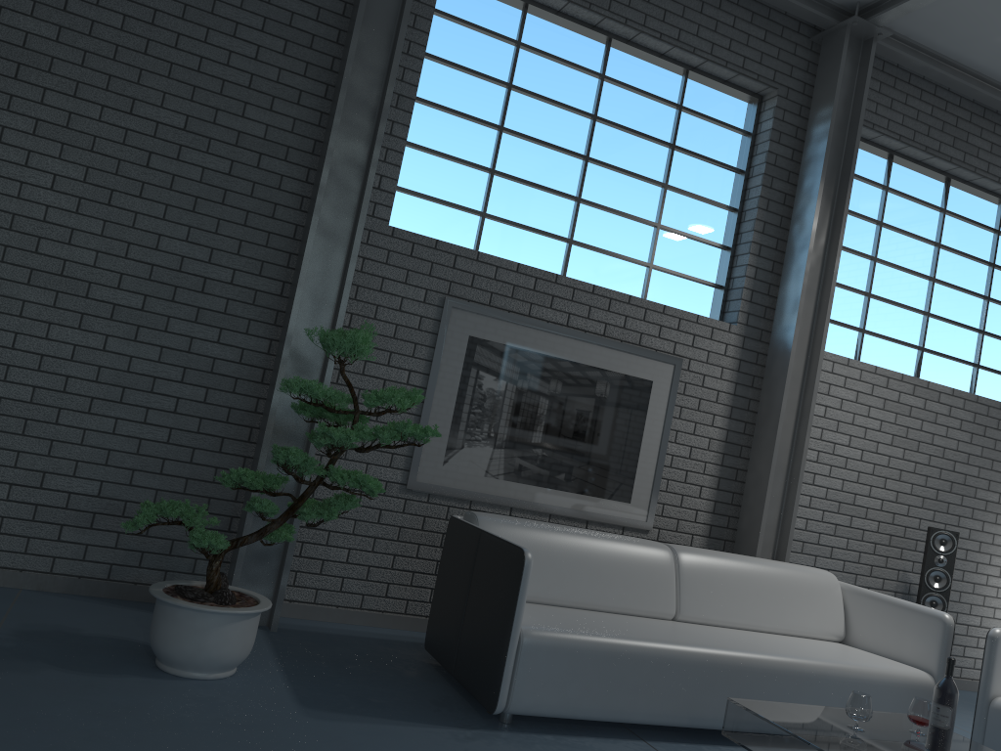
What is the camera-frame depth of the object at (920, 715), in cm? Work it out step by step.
Opposite edges: (922, 698), (917, 737)
Actual size across the line of sight ~ 14.2 cm
Size in the image = sqrt((922 - 917)**2 + (737 - 698)**2) = 39 px
Focal length ~ 870 px
Distance = focal length * actual size / size in the image = 870 * 14.2 / 39 = 316.8 cm
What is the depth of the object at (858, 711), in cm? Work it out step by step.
Opposite edges: (855, 690), (855, 732)
Actual size across the line of sight ~ 14.3 cm
Size in the image = 732 - 690 = 42 px
Distance = focal length * actual size / size in the image = 870 * 14.3 / 42 = 296.2 cm
